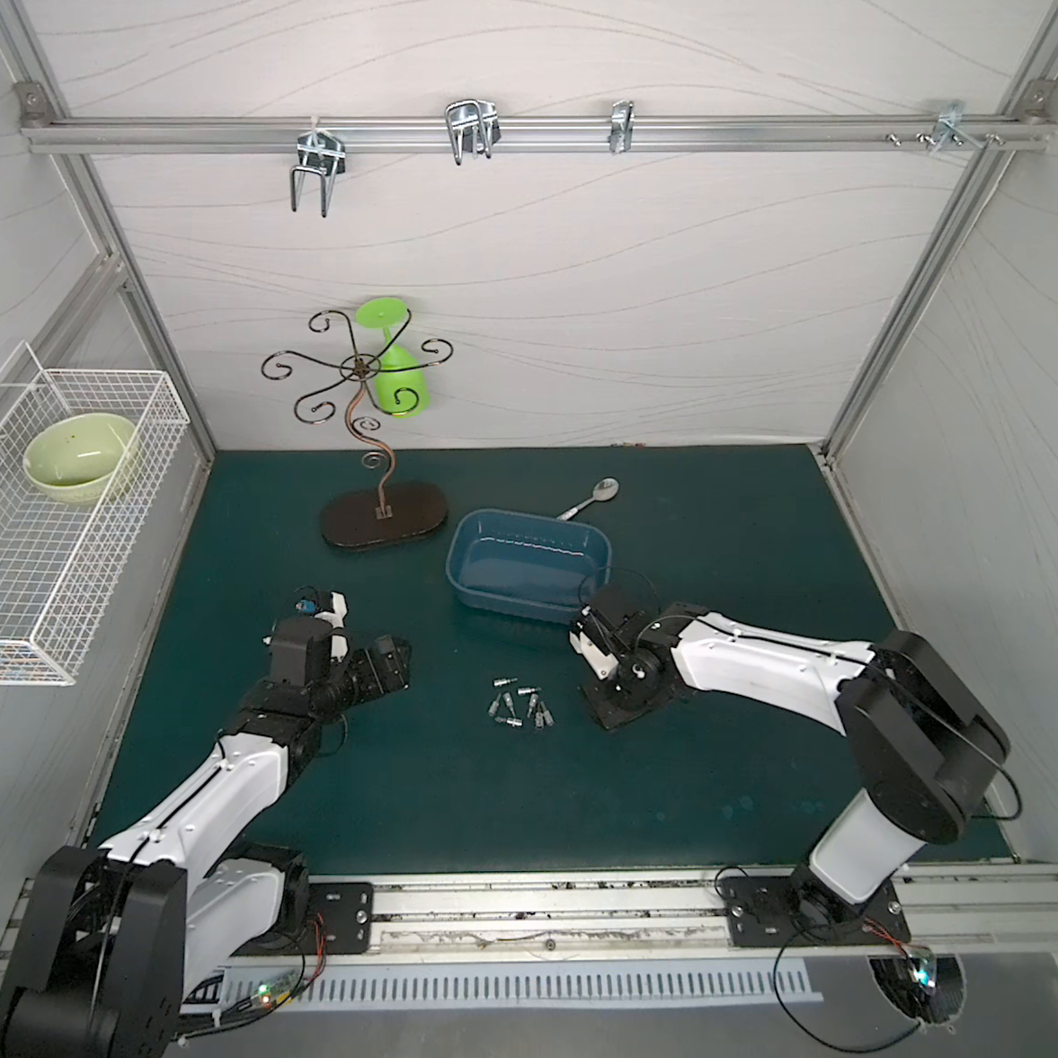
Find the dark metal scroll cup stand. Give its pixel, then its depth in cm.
(359, 524), 109.3 cm
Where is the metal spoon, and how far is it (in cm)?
(606, 488), 116.3 cm
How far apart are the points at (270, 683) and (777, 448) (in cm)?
100.7
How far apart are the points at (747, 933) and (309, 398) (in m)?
0.819
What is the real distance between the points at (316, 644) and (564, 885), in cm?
42.0
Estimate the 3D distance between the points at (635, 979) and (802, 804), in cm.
29.8
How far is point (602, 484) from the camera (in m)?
1.168
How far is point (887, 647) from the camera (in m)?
0.509
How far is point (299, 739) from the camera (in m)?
0.640
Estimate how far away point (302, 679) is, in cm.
67.4
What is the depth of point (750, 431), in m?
1.243
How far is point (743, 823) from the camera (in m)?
0.831
